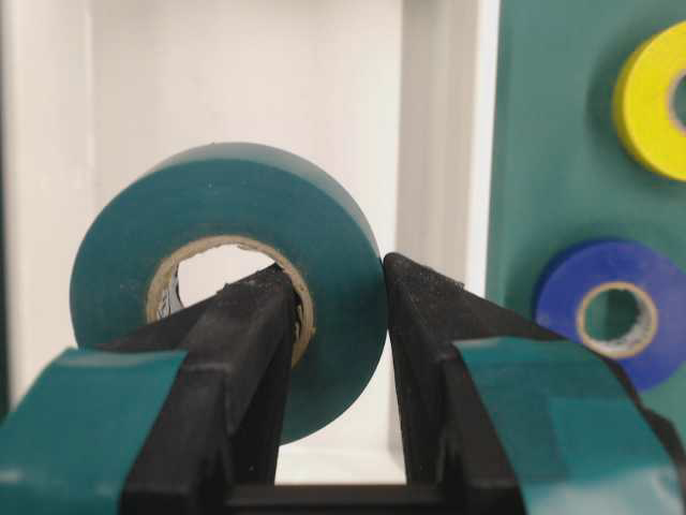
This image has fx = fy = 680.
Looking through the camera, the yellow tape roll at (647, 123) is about 31.4 cm away.
